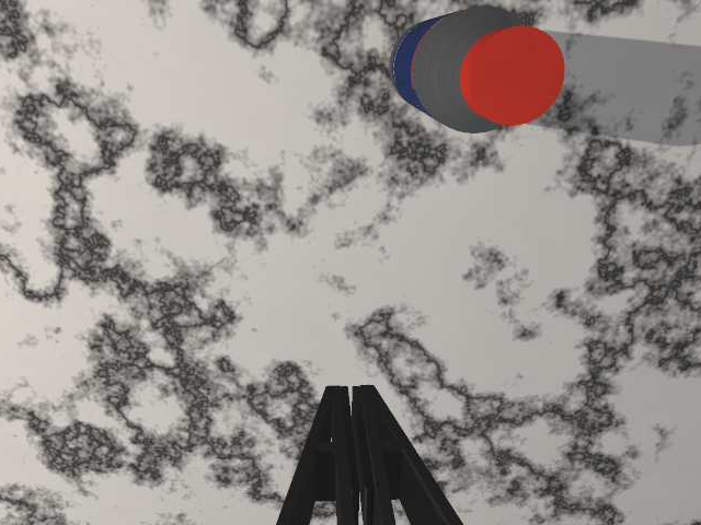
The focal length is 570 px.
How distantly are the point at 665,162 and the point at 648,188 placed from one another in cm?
1.7

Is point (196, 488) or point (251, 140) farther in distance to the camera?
point (196, 488)

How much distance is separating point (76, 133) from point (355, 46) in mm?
169

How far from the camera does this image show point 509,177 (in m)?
0.35

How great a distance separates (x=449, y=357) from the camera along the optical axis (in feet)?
1.27

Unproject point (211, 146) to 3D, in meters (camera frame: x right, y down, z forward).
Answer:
(-0.082, -0.069, 0.330)

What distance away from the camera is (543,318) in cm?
38.1

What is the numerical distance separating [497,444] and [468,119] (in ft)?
0.92

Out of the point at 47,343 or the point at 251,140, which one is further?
the point at 47,343

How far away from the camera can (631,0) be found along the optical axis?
0.32 meters

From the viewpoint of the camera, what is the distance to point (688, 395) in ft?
1.33

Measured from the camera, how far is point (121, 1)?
11.83 inches

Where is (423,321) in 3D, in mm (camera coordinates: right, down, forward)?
(48, 39, 377)

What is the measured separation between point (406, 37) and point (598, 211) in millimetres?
164

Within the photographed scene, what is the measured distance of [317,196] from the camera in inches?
13.54

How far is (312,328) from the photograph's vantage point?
0.38 m
